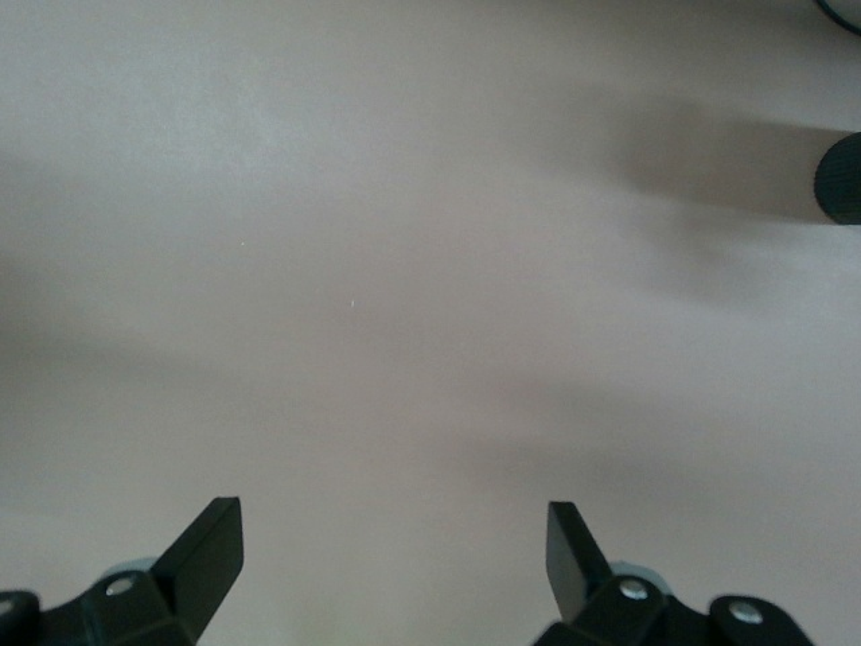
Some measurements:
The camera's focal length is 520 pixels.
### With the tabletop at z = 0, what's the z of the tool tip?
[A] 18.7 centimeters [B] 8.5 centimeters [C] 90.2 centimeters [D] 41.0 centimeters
[D] 41.0 centimeters

